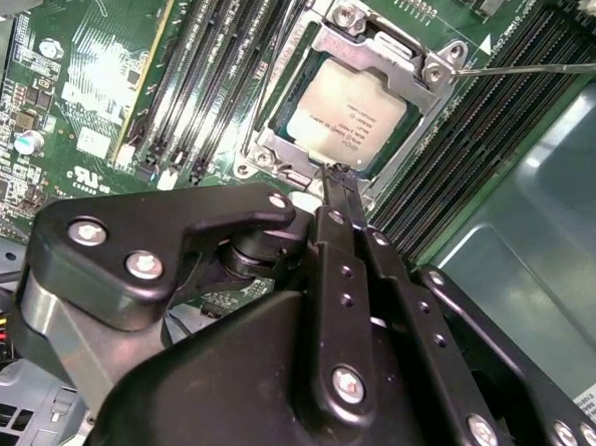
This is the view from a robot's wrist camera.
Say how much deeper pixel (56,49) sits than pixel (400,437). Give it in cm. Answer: 9.2 centimetres
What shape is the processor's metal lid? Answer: It is roughly square with rounded corners.
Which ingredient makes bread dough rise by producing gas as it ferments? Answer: Yeast
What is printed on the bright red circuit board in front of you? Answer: The circuit board is green, not red.
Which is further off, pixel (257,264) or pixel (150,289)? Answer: pixel (257,264)
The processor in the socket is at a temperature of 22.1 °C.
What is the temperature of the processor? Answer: 22.1 °C
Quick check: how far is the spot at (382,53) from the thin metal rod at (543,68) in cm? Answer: 5.9 centimetres
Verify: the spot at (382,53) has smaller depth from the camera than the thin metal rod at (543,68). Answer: no
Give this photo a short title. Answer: Black Gripper Over a Server Motherboard
